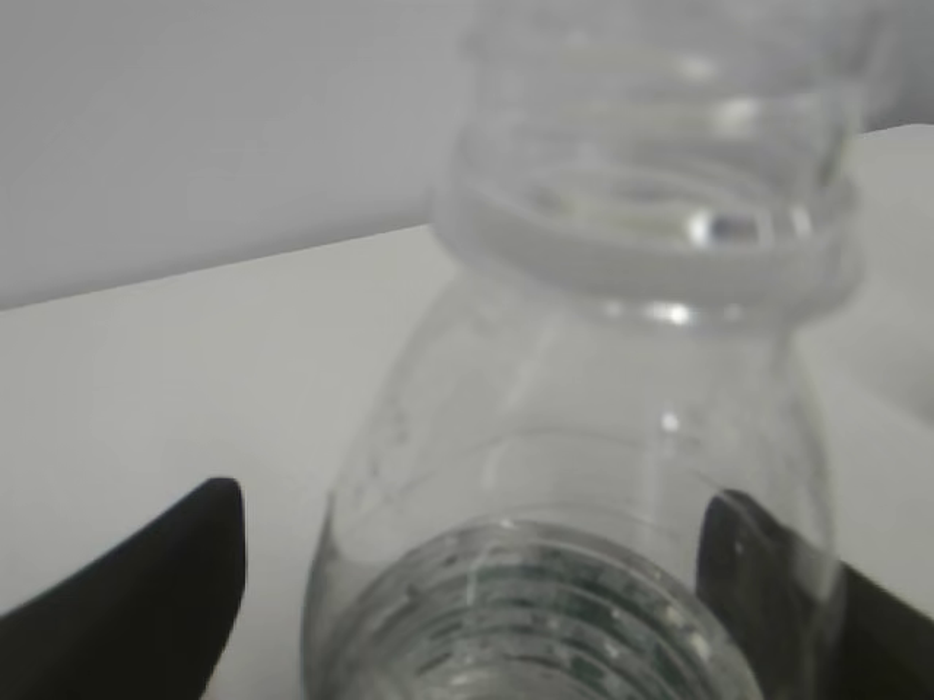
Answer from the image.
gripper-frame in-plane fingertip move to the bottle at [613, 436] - 5.1 cm right; 6.1 cm down.
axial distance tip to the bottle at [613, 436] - 13.2 cm.
